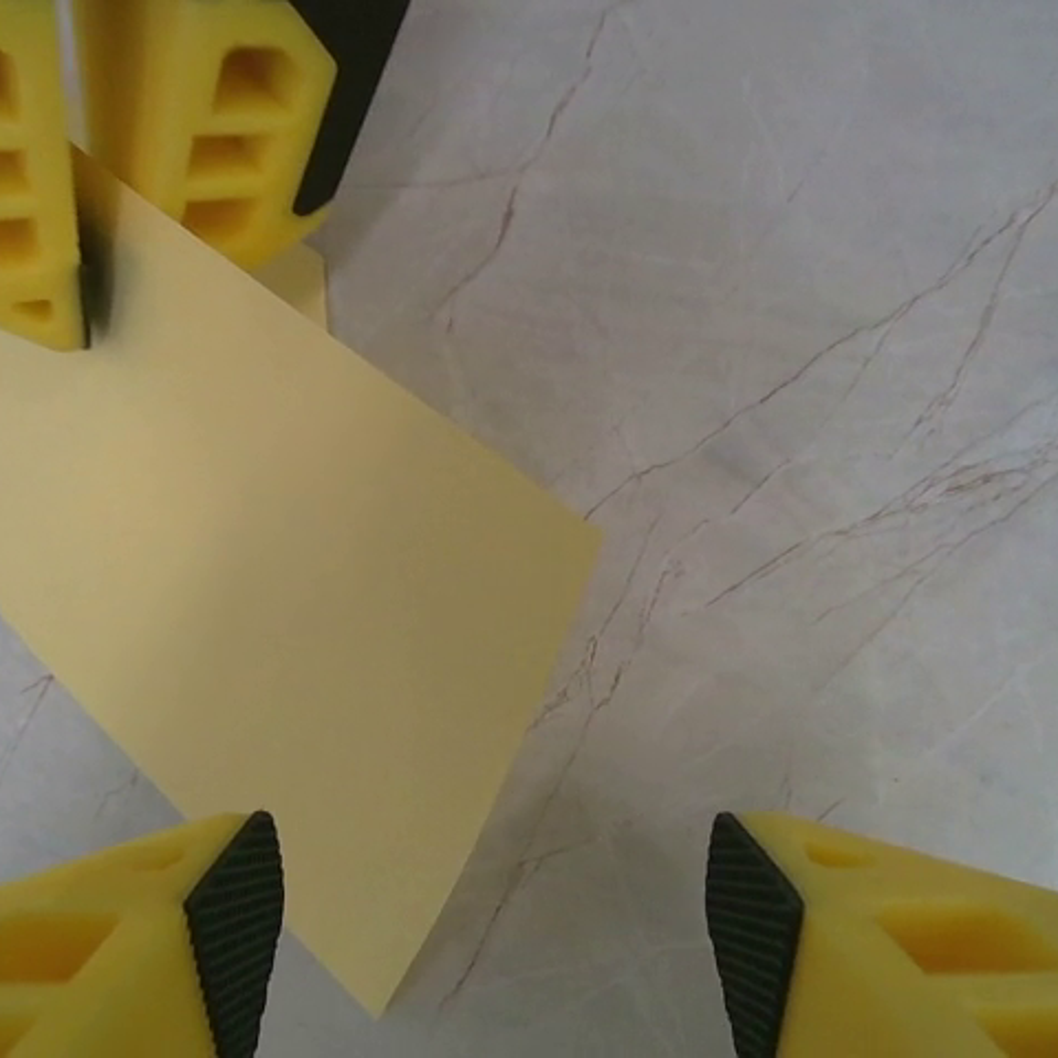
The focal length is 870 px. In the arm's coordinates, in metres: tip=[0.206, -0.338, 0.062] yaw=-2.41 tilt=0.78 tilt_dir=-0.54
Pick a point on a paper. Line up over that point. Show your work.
Paper: at (195, 461)
Spot straight below the gripper: (571, 836)
Offset right in the picture ≈ -0.048 m
Offset up in the picture ≈ 0.055 m
Picture right, in the arm's axes = (cos(yaw), sin(yaw)) = (cos(-2.41), sin(-2.41)) = (-0.744, -0.668)
Picture up, in the arm's axes = (-sin(yaw), cos(yaw)) = (0.668, -0.744)
Move = offset right × picture right + offset up × picture up = -0.048 × (-0.744, -0.668) + 0.055 × (0.668, -0.744) = (0.072, -0.009) m
New position = tip + move = (0.206, -0.338) + (0.072, -0.009) = (0.278, -0.347) m
Distance to move = √(0.072² + (-0.009)²) = 0.073 m
Lined up before moving (within 0.02 m)? 0.073 ≥ 0.02, so no
